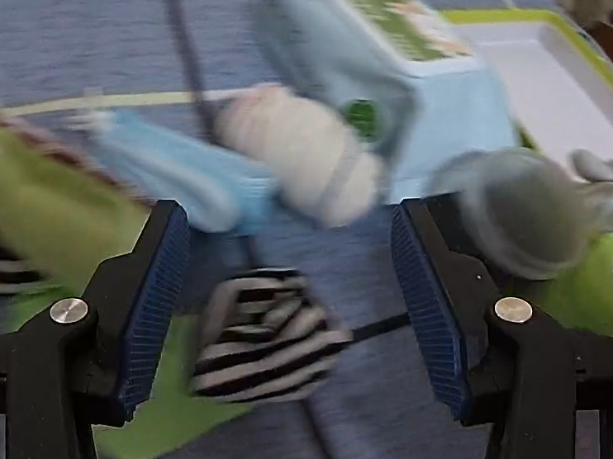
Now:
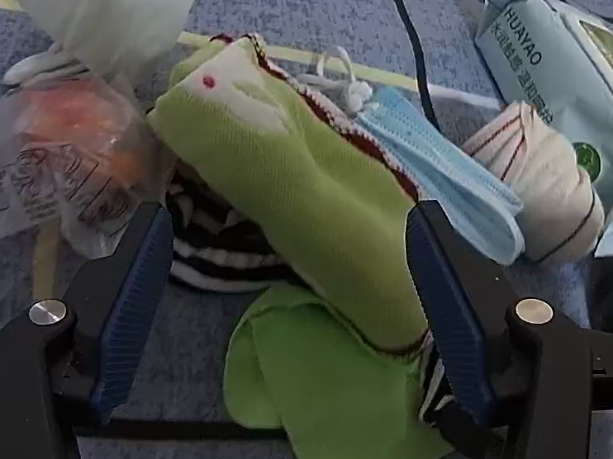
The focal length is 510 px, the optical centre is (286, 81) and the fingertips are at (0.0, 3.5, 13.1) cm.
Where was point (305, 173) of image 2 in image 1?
[9, 189]
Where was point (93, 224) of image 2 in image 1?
out of view
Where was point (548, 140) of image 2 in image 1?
[290, 110]
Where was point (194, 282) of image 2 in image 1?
out of view
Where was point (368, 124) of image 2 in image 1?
[103, 142]
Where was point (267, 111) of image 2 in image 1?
out of view
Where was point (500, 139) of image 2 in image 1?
[235, 123]
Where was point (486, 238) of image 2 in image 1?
[204, 214]
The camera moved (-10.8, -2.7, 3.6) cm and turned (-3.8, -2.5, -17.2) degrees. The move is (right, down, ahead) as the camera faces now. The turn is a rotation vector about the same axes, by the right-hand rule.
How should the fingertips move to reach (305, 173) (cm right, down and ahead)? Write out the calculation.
Match in image 1: (9, 189)
Lens distortion: too large to triangulate
Estimated depth ≈ 13.8 cm
Right of the camera = (x − centre x) × depth / focal length = (305 − 286) × 13.8 / 510 = 0.5 cm
Down from the camera = (y − centre y) × depth / focal length = (173 − 81) × 13.8 / 510 = 2.5 cm
From the fingertips = (right, down, depth) − fingertips = (0.5, 2.5, 13.8) − (0.0, 3.5, 13.1) = (0.5, -1.0, 0.7) cm
Is that point where the fingertips would close? maybe
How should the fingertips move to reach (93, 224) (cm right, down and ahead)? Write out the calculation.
Match in image 1: out of view, so can't triangulate
Estimated depth ≈ 12.5 cm
Right of the camera ≈ -5.1 cm
Down from the camera ≈ 3.8 cm
From the fingertips = (right, down, depth) − fingertips = (-5.1, 3.8, 12.5) − (0.0, 3.5, 13.1) = (-5.1, 0.3, -0.6) cm
Is that point where the fingertips would close? no
